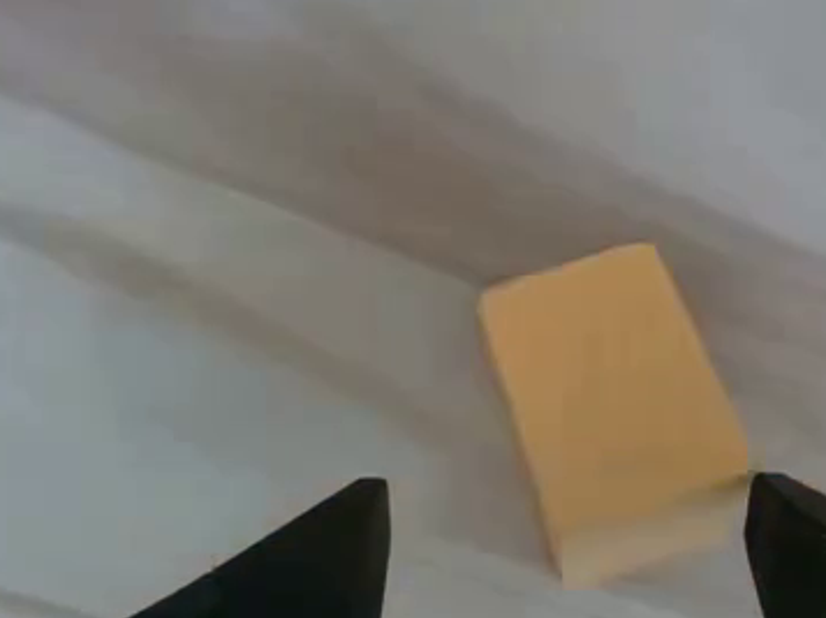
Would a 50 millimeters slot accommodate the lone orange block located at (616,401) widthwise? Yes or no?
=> yes
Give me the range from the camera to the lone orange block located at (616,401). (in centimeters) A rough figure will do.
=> 11 centimeters
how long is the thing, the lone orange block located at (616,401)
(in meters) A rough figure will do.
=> 0.05 meters
